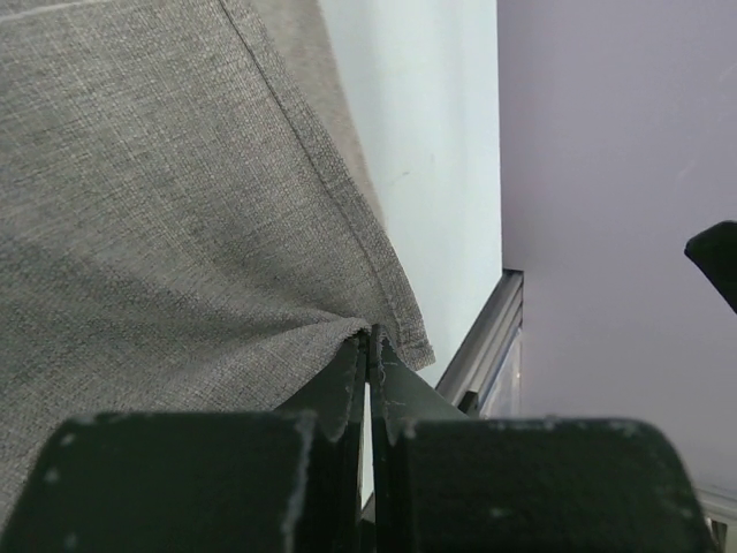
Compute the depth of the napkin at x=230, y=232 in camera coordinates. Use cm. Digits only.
14
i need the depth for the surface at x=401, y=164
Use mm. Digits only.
249
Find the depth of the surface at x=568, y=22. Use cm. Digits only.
43
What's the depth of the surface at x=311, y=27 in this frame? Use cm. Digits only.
17
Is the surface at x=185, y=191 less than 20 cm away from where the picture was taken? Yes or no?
Yes.
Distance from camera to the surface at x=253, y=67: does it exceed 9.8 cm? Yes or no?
Yes.
